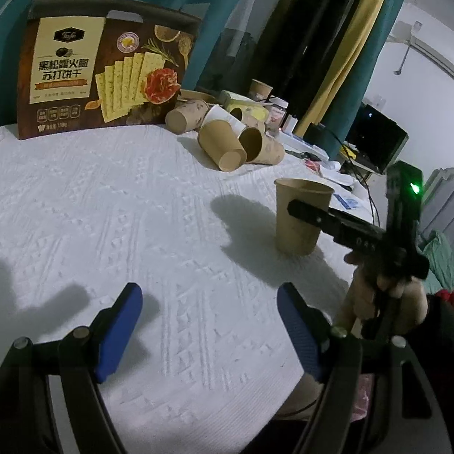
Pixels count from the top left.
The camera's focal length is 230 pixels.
(1) Reply with right or left: which side of the brown paper cup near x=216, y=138 is the white textured cloth near x=46, y=226 on in the image?
Solution: left
(2) Which direction, right or left, gets the brown paper cup over to the large brown cracker box near x=101, y=62?
Solution: left
(3) The white textured cloth near x=46, y=226 is the goal: which vertical direction on screen gets the brown paper cup there?
Solution: down
